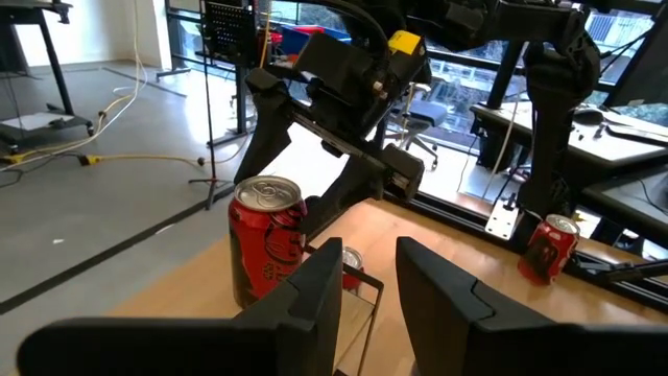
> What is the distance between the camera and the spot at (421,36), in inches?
11.7 in.
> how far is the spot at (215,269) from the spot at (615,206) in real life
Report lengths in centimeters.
92.0 cm.
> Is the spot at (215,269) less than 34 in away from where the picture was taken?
Yes.
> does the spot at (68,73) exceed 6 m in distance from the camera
No.
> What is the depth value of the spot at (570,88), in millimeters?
451 mm.
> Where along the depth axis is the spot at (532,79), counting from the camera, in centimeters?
48.7 cm.
